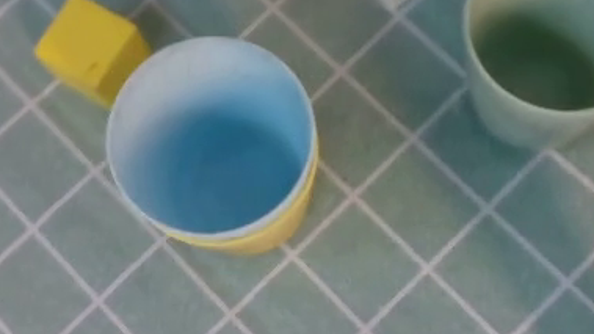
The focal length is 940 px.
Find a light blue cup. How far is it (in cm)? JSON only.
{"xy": [210, 126], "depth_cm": 42.9}
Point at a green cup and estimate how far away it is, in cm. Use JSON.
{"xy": [565, 16], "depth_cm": 44.4}
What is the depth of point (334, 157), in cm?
46.5
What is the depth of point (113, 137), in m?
0.369
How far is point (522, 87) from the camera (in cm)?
46.7
